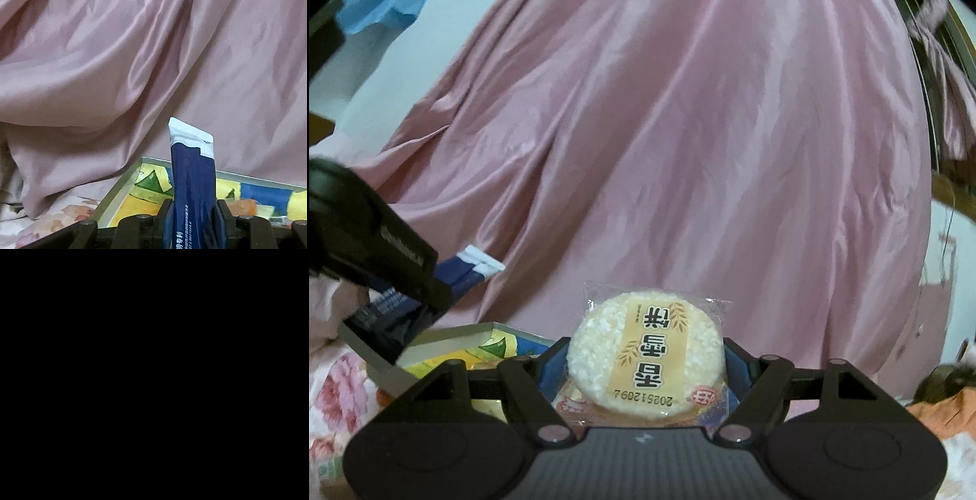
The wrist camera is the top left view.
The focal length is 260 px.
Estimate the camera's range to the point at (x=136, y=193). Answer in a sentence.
I'd estimate 37.2 centimetres.
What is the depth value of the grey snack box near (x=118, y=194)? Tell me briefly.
Approximately 33.2 centimetres.
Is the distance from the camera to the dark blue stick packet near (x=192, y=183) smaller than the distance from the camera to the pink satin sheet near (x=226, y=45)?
Yes
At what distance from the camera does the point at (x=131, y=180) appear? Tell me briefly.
38.7 centimetres from the camera.
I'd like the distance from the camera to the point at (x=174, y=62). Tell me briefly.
About 36.9 centimetres from the camera.
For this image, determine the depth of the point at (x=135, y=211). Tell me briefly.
Looks like 32.5 centimetres.
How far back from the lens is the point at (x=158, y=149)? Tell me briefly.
Depth: 47.3 centimetres.
